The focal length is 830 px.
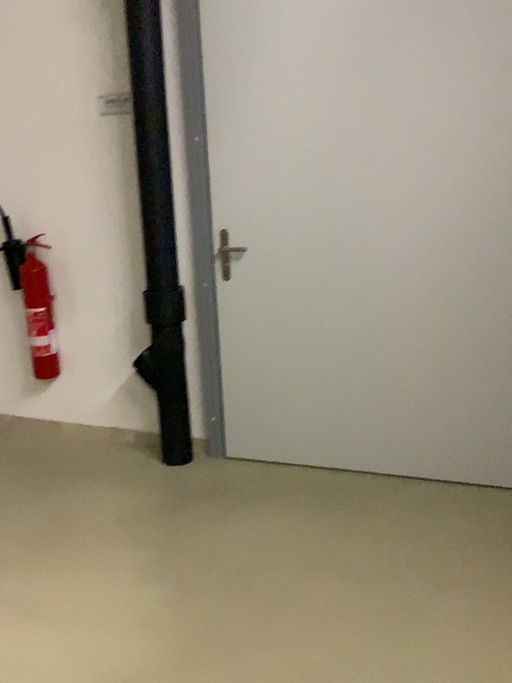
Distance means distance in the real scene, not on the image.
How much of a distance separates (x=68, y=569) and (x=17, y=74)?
7.88 feet

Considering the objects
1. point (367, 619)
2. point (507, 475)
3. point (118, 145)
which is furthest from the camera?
point (118, 145)

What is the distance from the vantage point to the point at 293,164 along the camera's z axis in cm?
347

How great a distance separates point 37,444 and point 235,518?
4.54 ft

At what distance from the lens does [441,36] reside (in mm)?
3128

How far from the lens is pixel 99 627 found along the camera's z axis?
2.61 metres

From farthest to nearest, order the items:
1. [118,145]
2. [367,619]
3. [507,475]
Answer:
1. [118,145]
2. [507,475]
3. [367,619]

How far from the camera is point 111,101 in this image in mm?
3827

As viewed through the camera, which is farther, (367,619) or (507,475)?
(507,475)

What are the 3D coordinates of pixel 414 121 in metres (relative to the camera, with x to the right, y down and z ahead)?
(0.62, -0.86, 3.24)

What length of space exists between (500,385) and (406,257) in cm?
64

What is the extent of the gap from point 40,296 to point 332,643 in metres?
2.49

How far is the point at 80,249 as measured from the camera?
409 cm

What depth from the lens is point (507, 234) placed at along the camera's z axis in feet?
10.6

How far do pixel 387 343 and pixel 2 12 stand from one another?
2.43m

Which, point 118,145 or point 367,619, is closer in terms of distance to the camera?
point 367,619

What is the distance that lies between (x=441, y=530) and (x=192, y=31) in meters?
2.28

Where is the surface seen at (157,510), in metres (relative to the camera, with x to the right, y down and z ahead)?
(-0.41, 0.70, 3.42)

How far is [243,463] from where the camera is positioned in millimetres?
3866

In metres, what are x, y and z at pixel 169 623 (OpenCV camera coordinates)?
(-0.27, 0.89, 2.61)

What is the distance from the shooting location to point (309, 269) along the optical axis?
3561 millimetres

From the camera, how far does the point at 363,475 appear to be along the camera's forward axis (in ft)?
12.0
